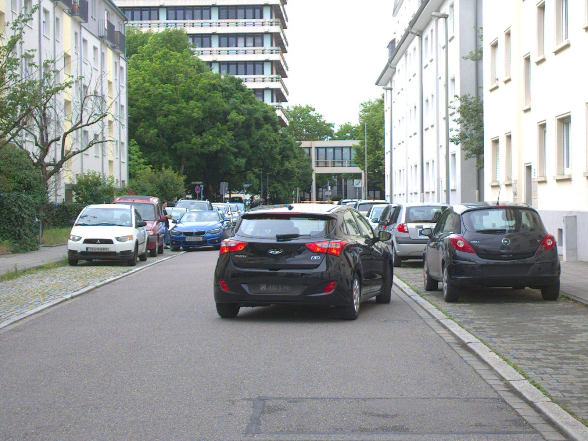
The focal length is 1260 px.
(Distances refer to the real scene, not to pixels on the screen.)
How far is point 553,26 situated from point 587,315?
17.8 metres

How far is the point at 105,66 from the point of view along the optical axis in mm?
79946

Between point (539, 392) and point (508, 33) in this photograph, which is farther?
point (508, 33)

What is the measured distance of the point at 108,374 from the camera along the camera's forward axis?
36.6ft

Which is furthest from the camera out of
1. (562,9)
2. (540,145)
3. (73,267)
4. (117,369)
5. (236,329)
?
(540,145)

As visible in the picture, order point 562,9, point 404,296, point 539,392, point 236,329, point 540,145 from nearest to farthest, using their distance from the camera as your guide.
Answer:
point 539,392, point 236,329, point 404,296, point 562,9, point 540,145

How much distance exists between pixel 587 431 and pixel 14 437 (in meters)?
3.75

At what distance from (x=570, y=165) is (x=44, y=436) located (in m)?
23.9

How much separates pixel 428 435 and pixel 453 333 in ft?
20.4

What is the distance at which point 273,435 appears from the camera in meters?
8.09

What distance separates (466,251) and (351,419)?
9446 mm

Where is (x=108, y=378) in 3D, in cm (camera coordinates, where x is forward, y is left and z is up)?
(1087, 159, -135)

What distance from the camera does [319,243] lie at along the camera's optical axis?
1513 cm

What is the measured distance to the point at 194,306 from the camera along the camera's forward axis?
1790 cm

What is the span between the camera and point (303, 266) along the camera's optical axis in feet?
49.3

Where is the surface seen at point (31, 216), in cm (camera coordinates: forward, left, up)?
(3594, 748, 12)

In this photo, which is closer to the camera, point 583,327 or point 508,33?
point 583,327

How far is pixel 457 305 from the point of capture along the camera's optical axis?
17.9 m

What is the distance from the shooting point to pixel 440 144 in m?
61.1

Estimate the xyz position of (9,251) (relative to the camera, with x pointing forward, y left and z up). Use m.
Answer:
(33.03, 7.44, -0.80)

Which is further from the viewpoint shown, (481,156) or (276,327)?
(481,156)

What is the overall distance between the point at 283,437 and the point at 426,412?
1288 millimetres

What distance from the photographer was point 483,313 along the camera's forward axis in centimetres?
1663
